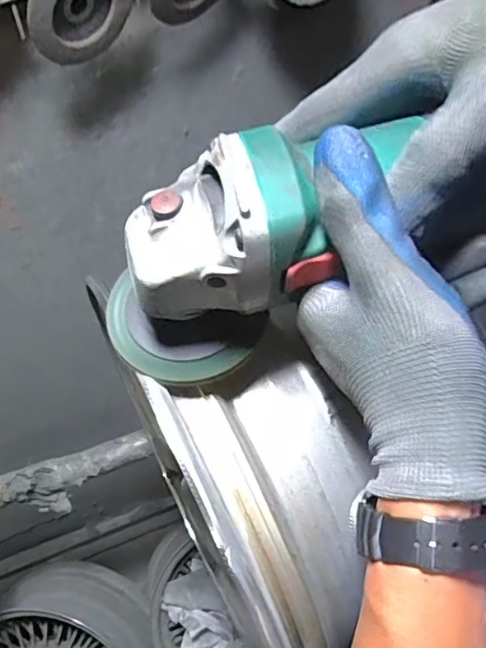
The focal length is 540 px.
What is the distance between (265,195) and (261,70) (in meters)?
0.49

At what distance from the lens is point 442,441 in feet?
0.76

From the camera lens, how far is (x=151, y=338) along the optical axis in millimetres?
321

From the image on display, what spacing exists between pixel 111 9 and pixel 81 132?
14.8 cm

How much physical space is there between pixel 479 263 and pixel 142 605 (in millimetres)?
883

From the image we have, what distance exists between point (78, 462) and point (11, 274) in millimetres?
257

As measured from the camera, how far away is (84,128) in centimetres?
63.1

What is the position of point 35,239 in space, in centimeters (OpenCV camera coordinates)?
(-26.2, -10.1, 67.3)

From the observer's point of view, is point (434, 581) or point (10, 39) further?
point (10, 39)

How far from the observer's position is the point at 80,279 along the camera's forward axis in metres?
0.74

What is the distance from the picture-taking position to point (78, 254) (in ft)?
2.36

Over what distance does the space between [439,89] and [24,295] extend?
0.57 meters

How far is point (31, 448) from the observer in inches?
34.73

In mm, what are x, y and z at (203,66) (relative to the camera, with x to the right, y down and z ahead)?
(-51, -277, 667)

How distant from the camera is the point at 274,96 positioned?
716 mm

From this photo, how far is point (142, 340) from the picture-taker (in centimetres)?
32.0

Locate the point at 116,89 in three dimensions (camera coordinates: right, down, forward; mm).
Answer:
(-140, -242, 621)

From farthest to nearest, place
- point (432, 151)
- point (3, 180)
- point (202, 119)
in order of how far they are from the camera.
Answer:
1. point (202, 119)
2. point (3, 180)
3. point (432, 151)

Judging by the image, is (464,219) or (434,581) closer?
(434,581)

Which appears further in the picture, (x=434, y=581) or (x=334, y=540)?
(x=334, y=540)

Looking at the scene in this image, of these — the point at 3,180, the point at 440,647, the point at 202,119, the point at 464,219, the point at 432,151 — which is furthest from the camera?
the point at 202,119

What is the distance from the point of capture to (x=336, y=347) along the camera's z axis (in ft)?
0.87

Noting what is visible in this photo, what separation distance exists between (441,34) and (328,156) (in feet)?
0.23
